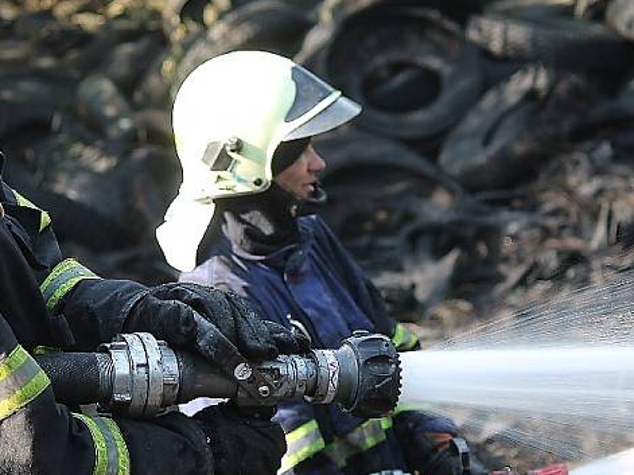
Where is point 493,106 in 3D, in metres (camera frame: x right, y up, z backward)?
(1.18, 0.88, -10.10)

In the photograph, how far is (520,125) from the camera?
984cm

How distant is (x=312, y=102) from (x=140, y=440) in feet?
5.54

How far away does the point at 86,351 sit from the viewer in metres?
2.46

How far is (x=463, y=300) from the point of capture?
28.5ft

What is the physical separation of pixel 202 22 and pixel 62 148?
82.7 inches

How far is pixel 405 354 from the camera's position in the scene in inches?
131

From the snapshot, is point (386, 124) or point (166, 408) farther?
point (386, 124)

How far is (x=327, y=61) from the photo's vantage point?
10448 millimetres

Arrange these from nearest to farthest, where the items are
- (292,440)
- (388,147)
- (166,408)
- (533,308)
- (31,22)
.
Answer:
1. (166,408)
2. (292,440)
3. (533,308)
4. (388,147)
5. (31,22)

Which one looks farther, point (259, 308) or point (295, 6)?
point (295, 6)

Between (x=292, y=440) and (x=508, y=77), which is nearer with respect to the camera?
(x=292, y=440)

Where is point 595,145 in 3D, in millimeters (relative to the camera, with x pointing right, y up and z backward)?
(1812, 595, -9774)

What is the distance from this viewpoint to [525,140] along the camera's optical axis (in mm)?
9754

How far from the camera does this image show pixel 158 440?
229cm

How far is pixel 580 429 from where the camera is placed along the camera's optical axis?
603 cm

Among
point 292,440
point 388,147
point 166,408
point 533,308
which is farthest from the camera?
point 388,147

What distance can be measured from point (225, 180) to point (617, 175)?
6.04 metres

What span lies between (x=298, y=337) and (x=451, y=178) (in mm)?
7332

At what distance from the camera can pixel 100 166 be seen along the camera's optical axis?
10.2 m

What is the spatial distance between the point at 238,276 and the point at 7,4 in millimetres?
11032

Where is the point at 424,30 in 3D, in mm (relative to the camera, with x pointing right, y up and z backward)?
(765, 1473, -10698)

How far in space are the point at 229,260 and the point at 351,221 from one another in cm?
619
